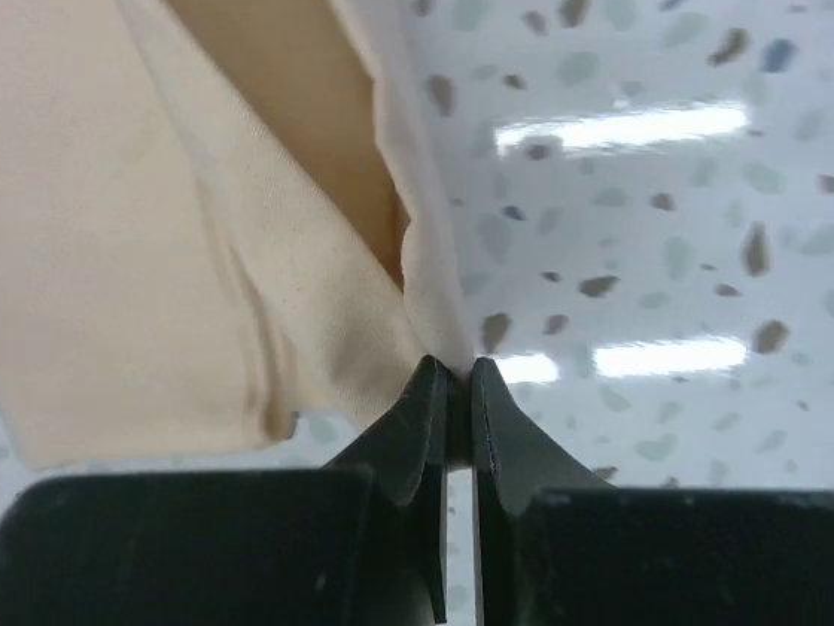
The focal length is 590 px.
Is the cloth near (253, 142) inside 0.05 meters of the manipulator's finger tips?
no
